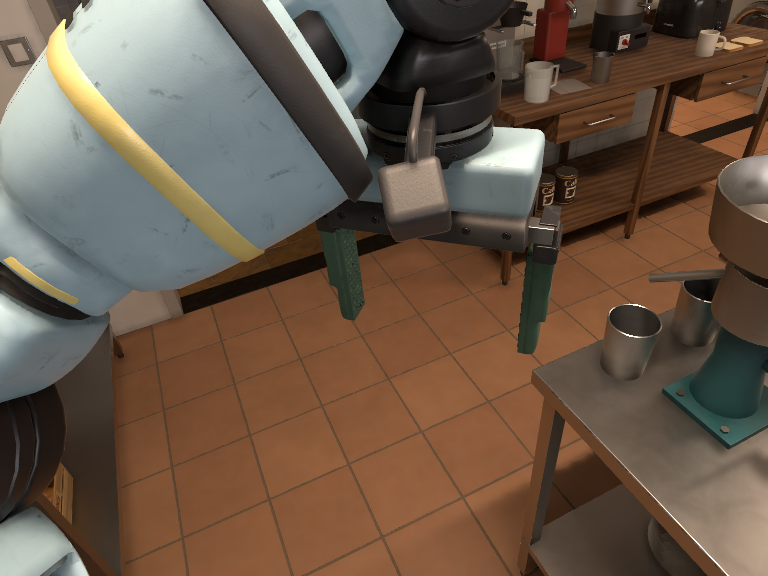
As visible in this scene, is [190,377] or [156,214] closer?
[156,214]

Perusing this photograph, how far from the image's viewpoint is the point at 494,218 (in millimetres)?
259

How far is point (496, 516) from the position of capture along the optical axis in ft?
5.619

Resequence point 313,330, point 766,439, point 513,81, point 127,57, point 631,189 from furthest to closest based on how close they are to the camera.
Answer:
point 631,189 → point 313,330 → point 513,81 → point 766,439 → point 127,57

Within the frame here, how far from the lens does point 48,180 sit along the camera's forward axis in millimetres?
169

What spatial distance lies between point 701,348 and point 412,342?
142.3 cm

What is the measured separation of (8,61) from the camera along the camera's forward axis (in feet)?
5.985

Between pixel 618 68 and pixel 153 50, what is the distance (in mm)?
2664

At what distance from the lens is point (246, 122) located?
172 millimetres

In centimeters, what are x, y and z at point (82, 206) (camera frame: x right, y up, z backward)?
(-10.1, 2.7, -17.5)

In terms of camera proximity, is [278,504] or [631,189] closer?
[278,504]

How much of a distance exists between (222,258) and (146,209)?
1.38 inches

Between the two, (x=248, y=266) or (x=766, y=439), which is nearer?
(x=766, y=439)

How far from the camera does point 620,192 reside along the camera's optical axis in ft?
9.200

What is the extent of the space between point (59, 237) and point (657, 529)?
1.550m

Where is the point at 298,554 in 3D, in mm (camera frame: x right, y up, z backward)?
(-273, -852, -1672)

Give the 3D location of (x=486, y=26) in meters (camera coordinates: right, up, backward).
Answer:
(0.042, 0.106, -0.213)

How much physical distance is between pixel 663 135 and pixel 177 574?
346.4 cm

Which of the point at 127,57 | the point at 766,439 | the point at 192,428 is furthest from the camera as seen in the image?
the point at 192,428

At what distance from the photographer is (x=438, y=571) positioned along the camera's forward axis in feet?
5.235

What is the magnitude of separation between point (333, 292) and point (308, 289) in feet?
0.458

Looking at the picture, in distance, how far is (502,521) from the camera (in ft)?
5.572

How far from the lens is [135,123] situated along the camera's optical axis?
0.163 metres
